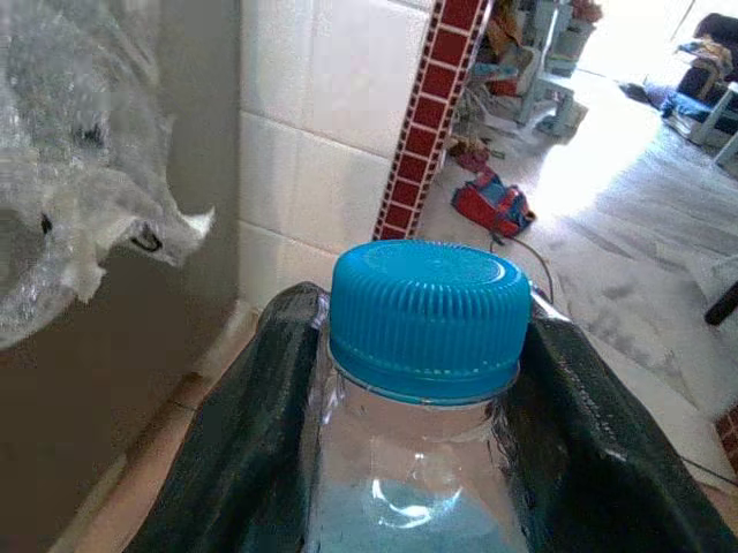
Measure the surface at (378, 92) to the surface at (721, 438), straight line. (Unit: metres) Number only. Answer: 1.078
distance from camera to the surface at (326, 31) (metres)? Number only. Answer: 0.699
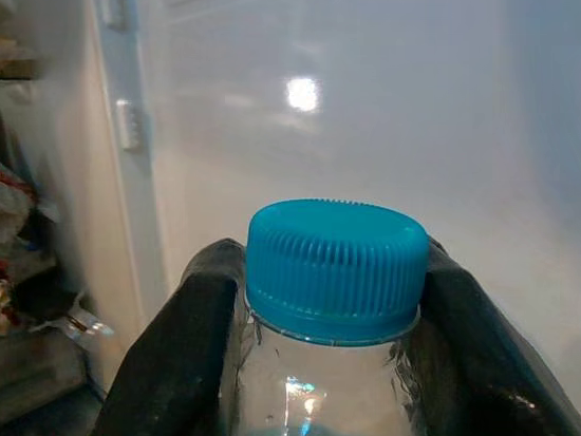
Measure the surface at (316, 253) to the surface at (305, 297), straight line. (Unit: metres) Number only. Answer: 0.007
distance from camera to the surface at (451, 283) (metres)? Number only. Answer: 0.071
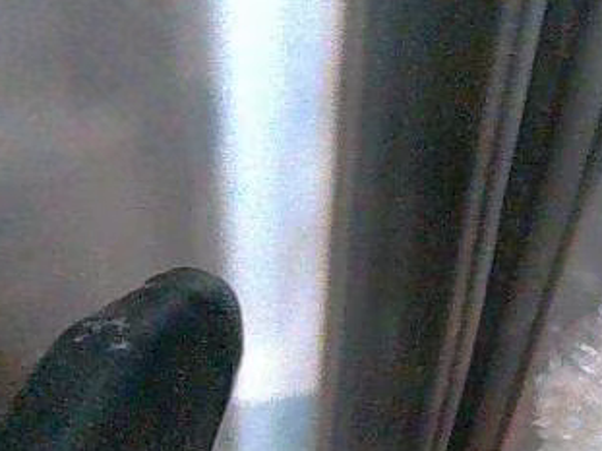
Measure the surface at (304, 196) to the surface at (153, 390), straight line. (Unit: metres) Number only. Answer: 0.065
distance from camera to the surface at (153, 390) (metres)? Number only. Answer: 0.078
